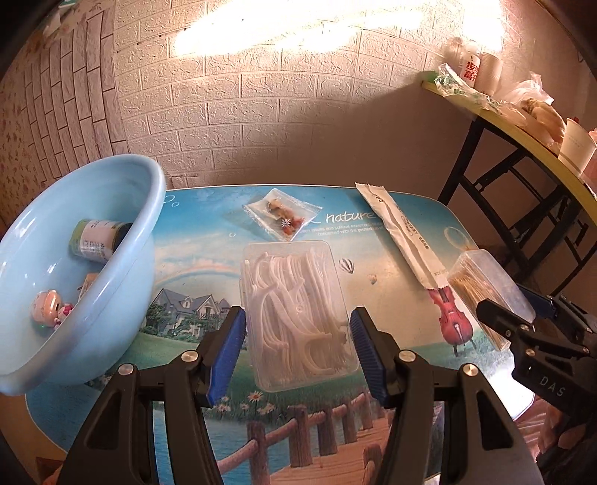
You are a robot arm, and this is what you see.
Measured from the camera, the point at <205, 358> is 0.07 m away.
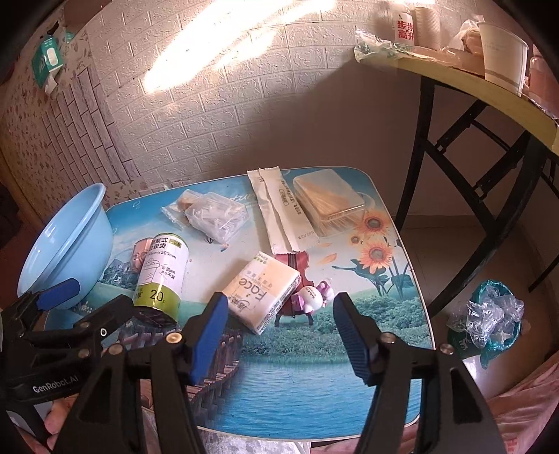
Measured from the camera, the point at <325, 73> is 0.47 m away.
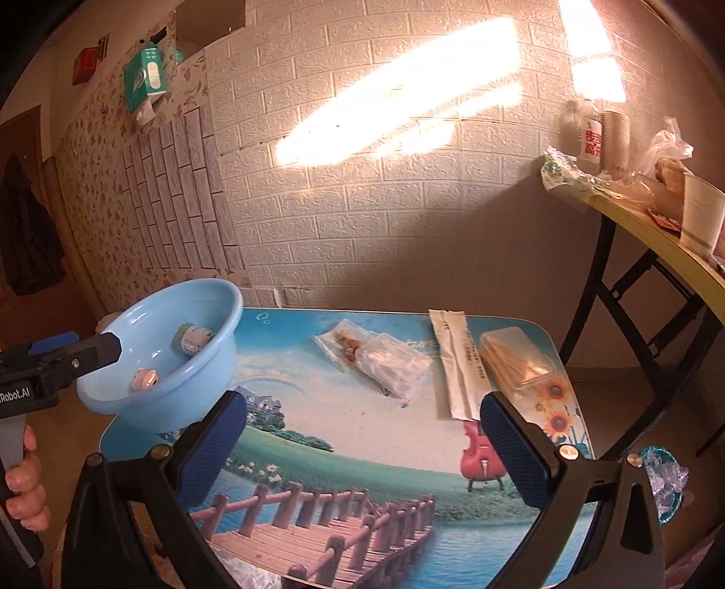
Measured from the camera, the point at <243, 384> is 0.32 m away.
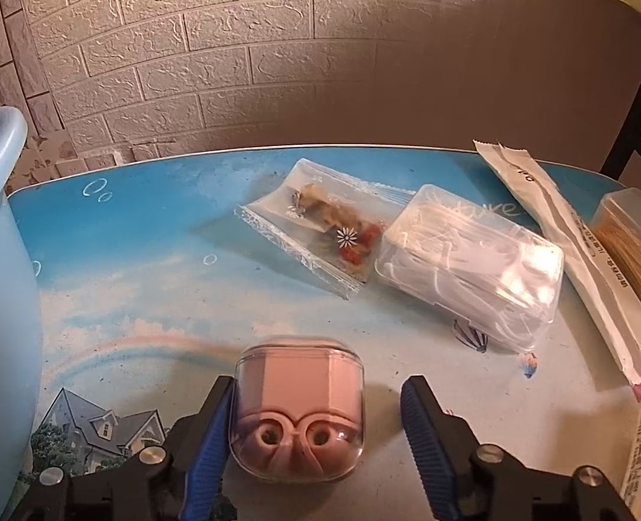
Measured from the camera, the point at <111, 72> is 0.50 m away.
